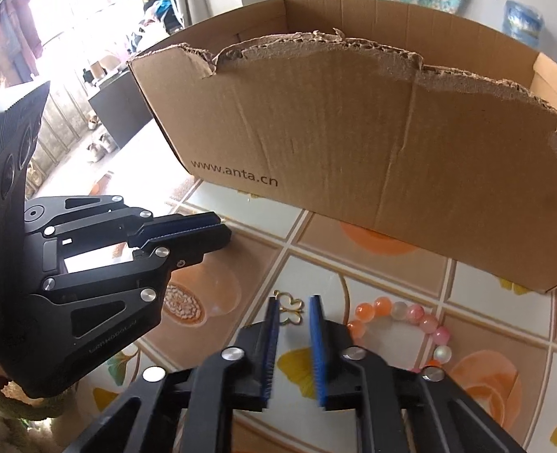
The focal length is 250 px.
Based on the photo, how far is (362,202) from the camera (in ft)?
0.436

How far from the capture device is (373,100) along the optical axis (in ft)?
0.268

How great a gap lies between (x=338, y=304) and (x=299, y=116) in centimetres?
9.6

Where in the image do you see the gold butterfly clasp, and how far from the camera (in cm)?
(291,307), 13.2 cm

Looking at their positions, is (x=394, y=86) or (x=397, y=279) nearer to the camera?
(x=394, y=86)

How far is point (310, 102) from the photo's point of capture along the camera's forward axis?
0.095 m

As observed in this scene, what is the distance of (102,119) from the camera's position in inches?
39.52

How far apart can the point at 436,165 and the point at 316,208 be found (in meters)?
0.082

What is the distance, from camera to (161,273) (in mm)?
106

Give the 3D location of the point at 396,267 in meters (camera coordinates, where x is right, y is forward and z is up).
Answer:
(0.068, 0.134, -0.023)

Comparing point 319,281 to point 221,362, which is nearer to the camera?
point 221,362

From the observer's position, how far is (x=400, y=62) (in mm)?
63

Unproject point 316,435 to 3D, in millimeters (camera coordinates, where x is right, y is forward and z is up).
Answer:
(17, 92, -101)

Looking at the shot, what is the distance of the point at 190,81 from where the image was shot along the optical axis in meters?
0.109

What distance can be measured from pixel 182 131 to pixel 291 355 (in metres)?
0.148

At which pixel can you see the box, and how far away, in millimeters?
(371, 145), 100 millimeters

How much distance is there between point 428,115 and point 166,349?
175mm

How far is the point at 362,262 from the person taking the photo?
140 mm
